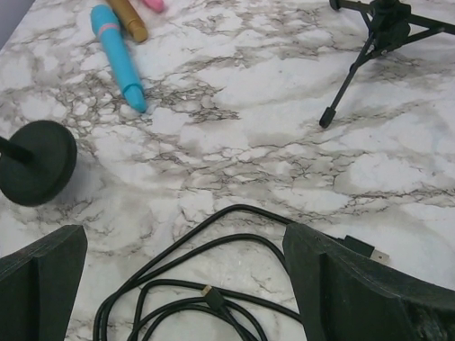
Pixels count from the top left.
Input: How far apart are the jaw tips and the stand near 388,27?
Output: Roughly 13.3 inches.
